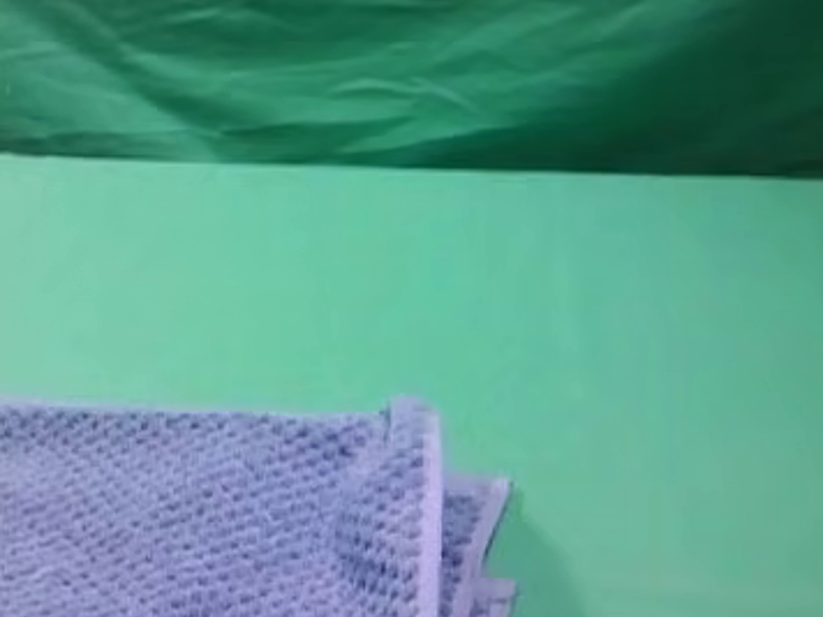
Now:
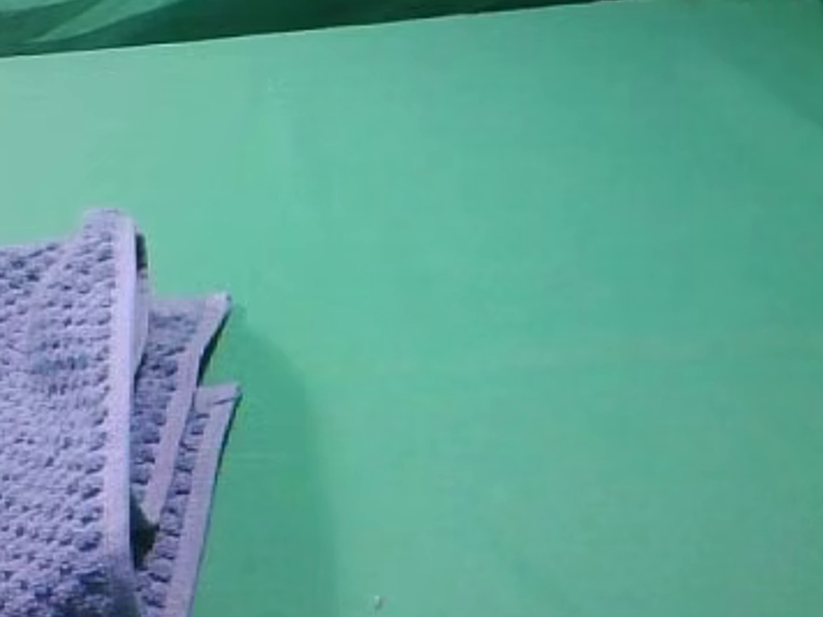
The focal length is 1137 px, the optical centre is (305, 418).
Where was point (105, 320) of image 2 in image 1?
[415, 534]
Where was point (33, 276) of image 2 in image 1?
[344, 450]
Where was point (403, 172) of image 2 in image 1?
[684, 362]
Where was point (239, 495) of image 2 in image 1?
out of view
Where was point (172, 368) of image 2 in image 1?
[458, 558]
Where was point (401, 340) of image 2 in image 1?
[671, 560]
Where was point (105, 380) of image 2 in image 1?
[414, 598]
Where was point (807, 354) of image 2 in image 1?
out of view
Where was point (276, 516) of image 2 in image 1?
out of view
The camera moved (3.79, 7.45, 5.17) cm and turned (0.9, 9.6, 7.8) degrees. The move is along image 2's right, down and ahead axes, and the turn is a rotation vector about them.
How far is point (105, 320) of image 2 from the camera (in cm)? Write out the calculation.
Same point in image 1: (415, 534)
Lens distortion: small
Without the rotation = (415, 534) rotated by (-0.9, -9.6, -7.8) degrees = (241, 549)
Disparity in y = 549 - 320 = 229 px
Pixels from centre = 549 - 418 = 131 px
Depth = (focal length * move down - pixels from centre * move ahead) / disparity = (1137 * 7.45 - 131 * 5.17) / 229 = (8470.65 - 677.27) / 229 = 7793.38 / 229 = 34.0 cm
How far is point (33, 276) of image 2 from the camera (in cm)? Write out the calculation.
Same point in image 1: (344, 450)
Lens distortion: small
Without the rotation = (344, 450) rotated by (-0.9, -9.6, -7.8) degrees = (158, 476)
Disparity in y = 476 - 276 = 200 px
Pixels from centre = 476 - 418 = 58 px
Depth = (focal length * move down - pixels from centre * move ahead) / disparity = (1137 * 7.45 - 58 * 5.17) / 200 = (8470.65 - 299.86) / 200 = 8170.79 / 200 = 40.9 cm
